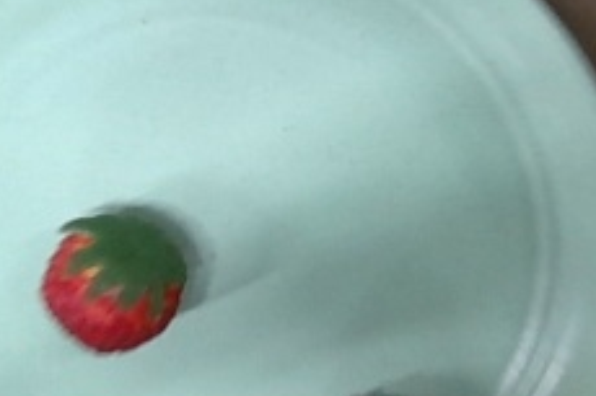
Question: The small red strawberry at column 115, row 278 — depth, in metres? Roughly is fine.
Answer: 0.22 m

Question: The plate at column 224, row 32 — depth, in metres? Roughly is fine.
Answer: 0.22 m

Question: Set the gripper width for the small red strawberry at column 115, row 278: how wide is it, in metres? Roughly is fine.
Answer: 0.03 m

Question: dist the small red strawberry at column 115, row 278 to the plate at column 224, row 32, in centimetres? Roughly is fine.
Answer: 6 cm

